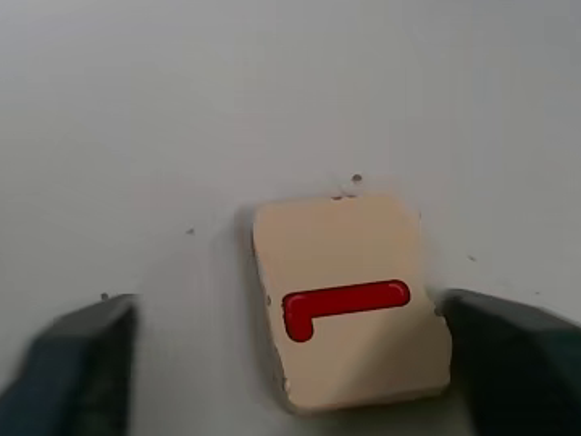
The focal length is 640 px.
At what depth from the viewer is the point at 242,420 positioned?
0.307 feet

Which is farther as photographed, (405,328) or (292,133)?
(292,133)

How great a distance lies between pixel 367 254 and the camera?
0.107m

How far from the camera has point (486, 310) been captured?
83mm

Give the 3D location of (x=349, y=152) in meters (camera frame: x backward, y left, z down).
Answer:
(-0.120, -0.011, -0.012)

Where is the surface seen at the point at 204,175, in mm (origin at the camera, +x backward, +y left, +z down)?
(-116, 16, -8)

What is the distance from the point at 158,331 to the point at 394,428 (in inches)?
1.54

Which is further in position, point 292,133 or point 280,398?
point 292,133

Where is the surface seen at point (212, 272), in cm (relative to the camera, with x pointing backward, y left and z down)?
(-10.6, 1.3, 0.9)

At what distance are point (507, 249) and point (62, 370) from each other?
0.256 feet

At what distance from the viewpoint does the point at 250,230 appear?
11.1 cm

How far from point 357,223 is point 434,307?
1.9cm

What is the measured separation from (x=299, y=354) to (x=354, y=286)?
0.048 feet

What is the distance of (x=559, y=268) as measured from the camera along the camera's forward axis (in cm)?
11.1

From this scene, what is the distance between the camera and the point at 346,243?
0.108m

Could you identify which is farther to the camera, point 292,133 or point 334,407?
point 292,133

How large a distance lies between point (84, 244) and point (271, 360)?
38mm

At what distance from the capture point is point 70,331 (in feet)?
0.240

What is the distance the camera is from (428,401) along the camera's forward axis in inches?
3.86

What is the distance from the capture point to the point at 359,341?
0.325 ft

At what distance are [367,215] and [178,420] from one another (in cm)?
4.6
